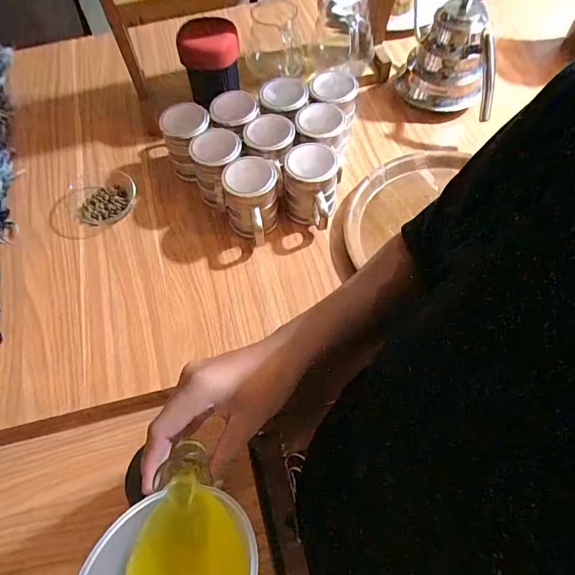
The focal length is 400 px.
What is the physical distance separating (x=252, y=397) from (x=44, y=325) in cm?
36.9

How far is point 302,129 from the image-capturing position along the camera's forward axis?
58.5 cm

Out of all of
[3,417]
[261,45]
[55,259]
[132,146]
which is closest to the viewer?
[3,417]

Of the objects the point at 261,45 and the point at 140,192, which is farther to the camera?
the point at 261,45

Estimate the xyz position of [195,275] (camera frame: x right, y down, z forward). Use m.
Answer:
(-0.131, -0.015, 0.563)

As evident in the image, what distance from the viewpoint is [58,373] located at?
492 mm

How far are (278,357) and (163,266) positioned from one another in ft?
1.004

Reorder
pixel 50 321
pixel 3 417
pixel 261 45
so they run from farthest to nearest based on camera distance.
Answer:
pixel 261 45
pixel 50 321
pixel 3 417

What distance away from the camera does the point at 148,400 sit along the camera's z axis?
0.489 metres

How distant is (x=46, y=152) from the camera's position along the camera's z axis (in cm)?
71.2

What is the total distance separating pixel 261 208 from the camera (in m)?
0.556

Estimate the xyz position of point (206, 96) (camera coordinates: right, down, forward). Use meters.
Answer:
(-0.140, -0.322, 0.707)

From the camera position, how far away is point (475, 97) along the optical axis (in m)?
0.681

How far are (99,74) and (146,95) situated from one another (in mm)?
261

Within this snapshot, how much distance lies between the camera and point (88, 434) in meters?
0.481

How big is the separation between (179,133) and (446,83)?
416 mm

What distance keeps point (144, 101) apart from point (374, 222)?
437mm

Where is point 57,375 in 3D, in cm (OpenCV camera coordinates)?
(-29.5, 11.4, 49.0)

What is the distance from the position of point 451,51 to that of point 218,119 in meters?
0.361

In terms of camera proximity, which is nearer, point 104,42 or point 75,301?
point 75,301

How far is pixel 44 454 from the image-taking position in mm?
472

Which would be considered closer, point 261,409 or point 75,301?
point 261,409

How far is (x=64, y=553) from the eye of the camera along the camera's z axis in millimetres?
415
